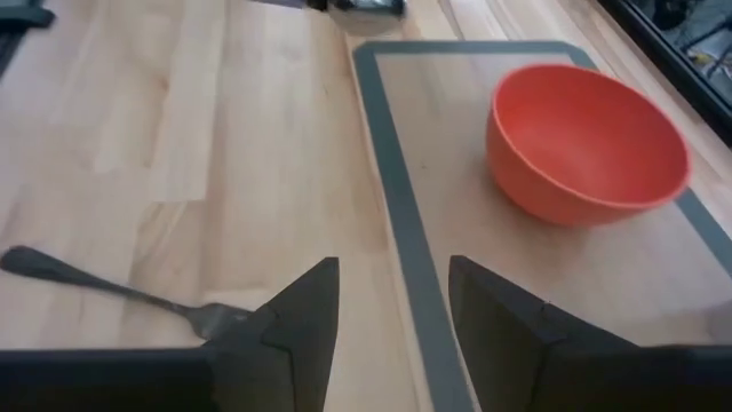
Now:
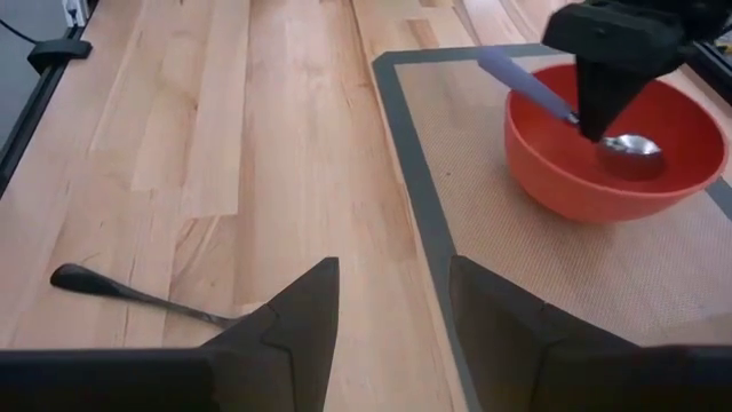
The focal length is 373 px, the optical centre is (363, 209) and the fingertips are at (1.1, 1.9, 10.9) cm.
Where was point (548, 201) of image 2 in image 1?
[525, 202]
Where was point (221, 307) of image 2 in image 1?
[184, 295]
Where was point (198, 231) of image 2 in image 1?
[163, 216]
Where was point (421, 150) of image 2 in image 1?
[398, 142]
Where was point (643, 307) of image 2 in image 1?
[607, 307]
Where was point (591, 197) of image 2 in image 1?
[570, 202]
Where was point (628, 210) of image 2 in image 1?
[603, 216]
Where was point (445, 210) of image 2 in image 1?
[419, 203]
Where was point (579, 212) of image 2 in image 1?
[555, 215]
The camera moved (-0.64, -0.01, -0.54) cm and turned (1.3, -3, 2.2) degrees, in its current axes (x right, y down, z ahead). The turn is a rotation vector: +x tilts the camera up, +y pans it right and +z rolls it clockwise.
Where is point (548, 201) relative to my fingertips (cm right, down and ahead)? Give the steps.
Same point in image 1: (525, 202)
Lens distortion: small
Corrected for the turn = (525, 202) rotated by (-1.3, 3, -2.2) degrees = (548, 204)
Parallax in y = 204 - 201 = 3 px, too small to triangulate
Depth by eye ≈ 27.7 cm
Right of the camera = (x - centre x) · depth / focal length = (548 - 363) · 27.7 / 373 = 13.7 cm
Down from the camera = (y - centre y) · depth / focal length = (201 - 209) · 27.7 / 373 = -0.6 cm
Offset = (right, down, depth) - fingertips = (13.7, -0.6, 27.7) - (1.1, 1.9, 10.9) = (12.6, -2.5, 16.8) cm
Between the fingers? no
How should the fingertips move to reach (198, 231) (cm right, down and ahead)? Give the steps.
Same point in image 1: (163, 216)
Lens distortion: small, but the point shifts too little to triangulate reliably
Depth by eye ≈ 29.6 cm
Right of the camera = (x - centre x) · depth / focal length = (198 - 363) · 29.6 / 373 = -13.1 cm
Down from the camera = (y - centre y) · depth / focal length = (231 - 209) · 29.6 / 373 = 1.7 cm
Offset = (right, down, depth) - fingertips = (-13.1, 1.7, 29.6) - (1.1, 1.9, 10.9) = (-14.2, -0.2, 18.7) cm
Between the fingers? no
